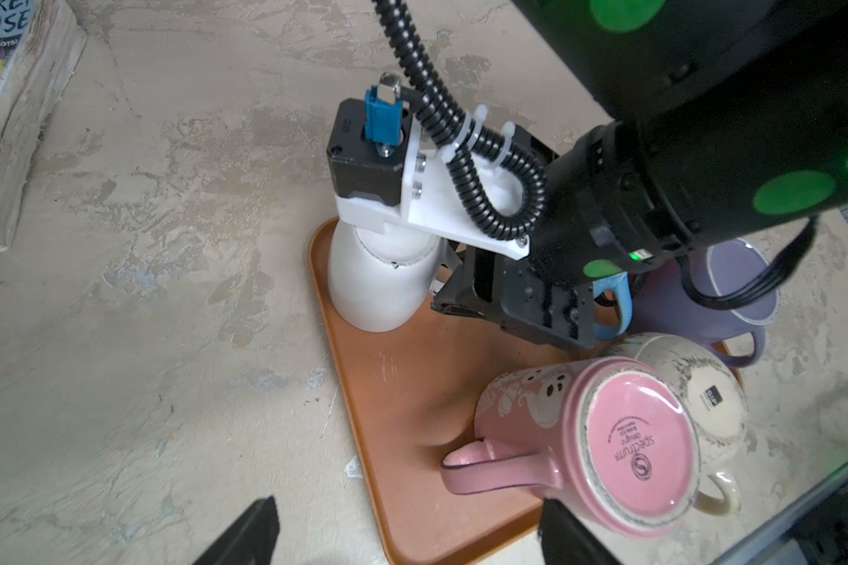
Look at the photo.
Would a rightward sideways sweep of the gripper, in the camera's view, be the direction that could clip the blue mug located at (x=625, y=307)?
yes
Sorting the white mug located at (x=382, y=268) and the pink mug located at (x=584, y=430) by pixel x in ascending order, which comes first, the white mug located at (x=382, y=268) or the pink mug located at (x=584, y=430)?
the white mug
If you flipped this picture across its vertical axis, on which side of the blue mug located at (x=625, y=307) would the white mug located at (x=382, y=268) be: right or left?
right
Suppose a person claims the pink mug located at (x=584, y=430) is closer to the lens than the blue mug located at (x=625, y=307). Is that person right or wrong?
right
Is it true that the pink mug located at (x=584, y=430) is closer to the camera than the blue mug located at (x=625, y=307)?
yes
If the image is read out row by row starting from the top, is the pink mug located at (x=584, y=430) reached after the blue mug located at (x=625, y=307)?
yes
